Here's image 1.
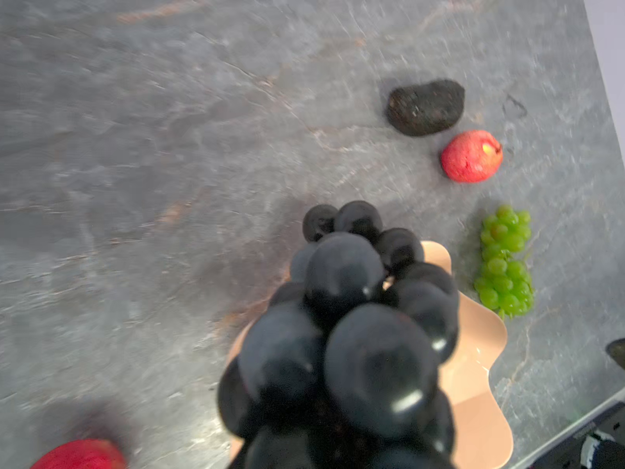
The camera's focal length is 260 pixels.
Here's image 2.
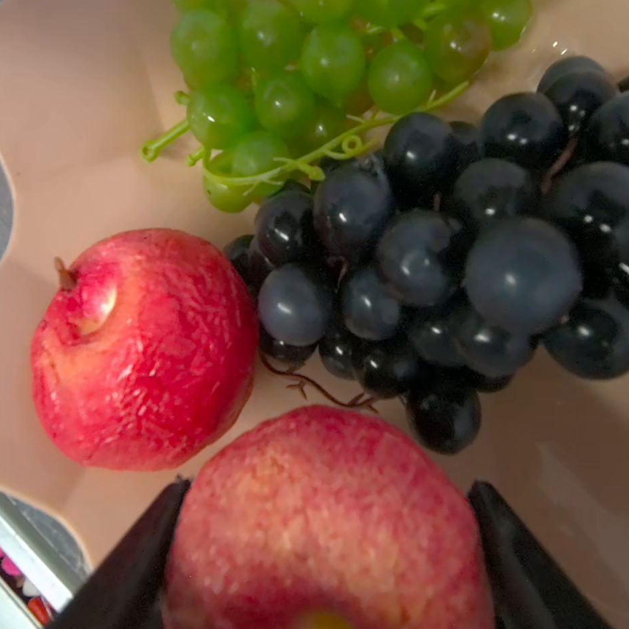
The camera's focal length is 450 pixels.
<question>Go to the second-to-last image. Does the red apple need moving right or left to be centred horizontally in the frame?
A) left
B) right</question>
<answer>A) left</answer>
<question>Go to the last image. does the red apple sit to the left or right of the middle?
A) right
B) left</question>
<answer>B) left</answer>
